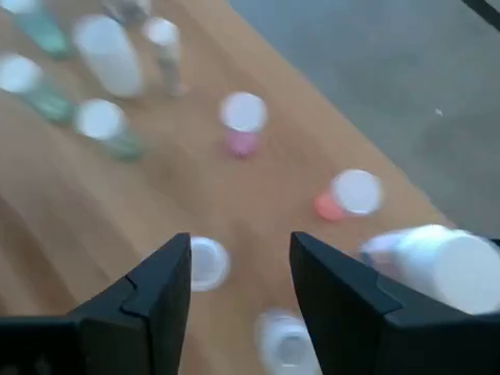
Q1. Work out how much the end effector should move sideways and vertically to point at the tall white bottle located at (x=101, y=41).
(A) 87mm left / 69mm up
(B) 87mm left / 69mm down
(C) 87mm right / 69mm down
(D) 87mm right / 69mm up
A1. A

Q2. does the gripper's pointing line pass within 50mm of the white cap located at (x=243, y=105)
(A) No
(B) Yes
A2. B

